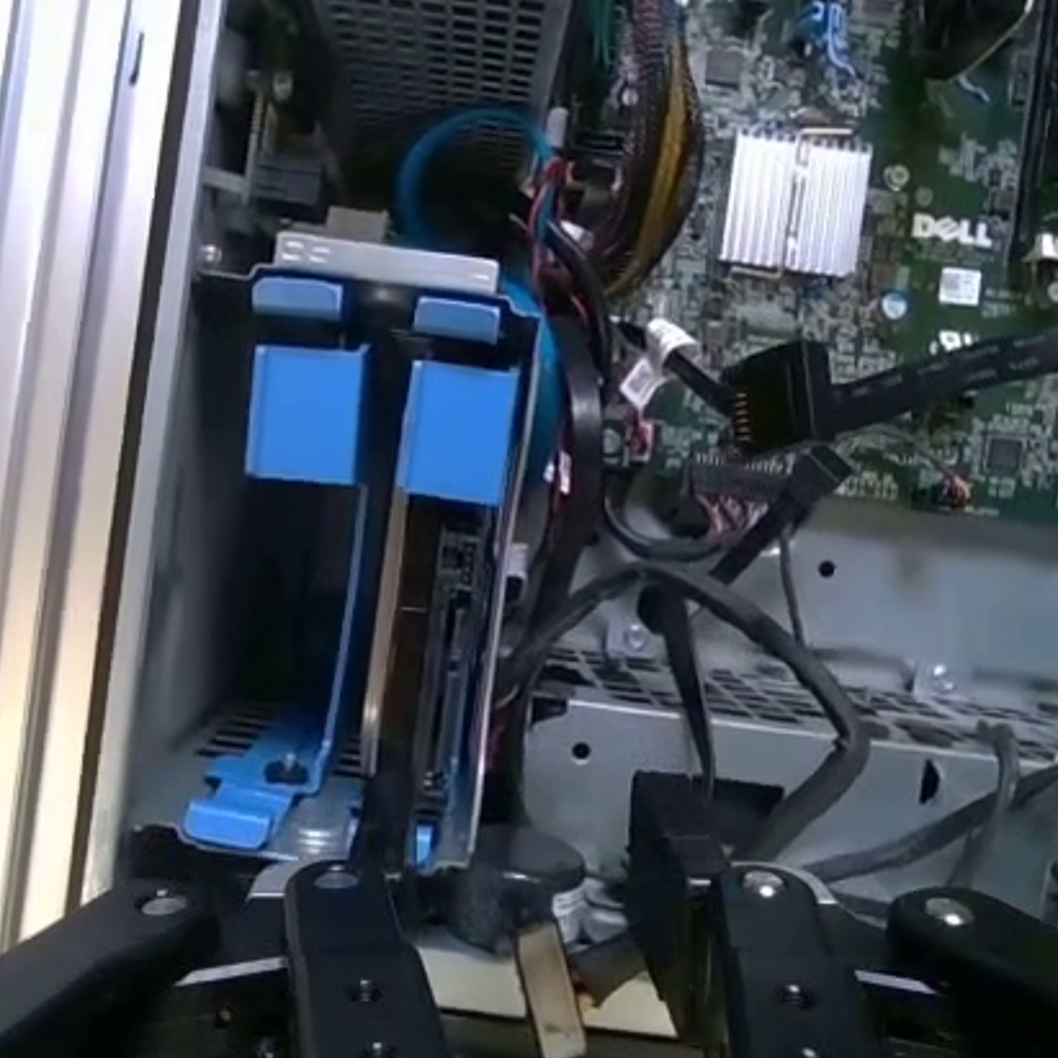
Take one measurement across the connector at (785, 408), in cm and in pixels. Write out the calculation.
Real span ≈ 1.3 cm
Endpoints: (768, 351), (795, 442)
Apparent span = √((795 − 768)² + (442 − 351)²) = 95 px
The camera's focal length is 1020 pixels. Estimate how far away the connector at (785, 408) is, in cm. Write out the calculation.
Depth = focal length × real span ÷ apparent span = 1020 × 1.3 ÷ 95 = 14.0 cm
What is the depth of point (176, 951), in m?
0.10
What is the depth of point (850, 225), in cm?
32.3
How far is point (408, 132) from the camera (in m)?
0.27
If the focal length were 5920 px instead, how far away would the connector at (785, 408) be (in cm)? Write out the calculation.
Depth = focal length × real span ÷ apparent span = 5920 × 1.3 ÷ 95 = 81.0 cm
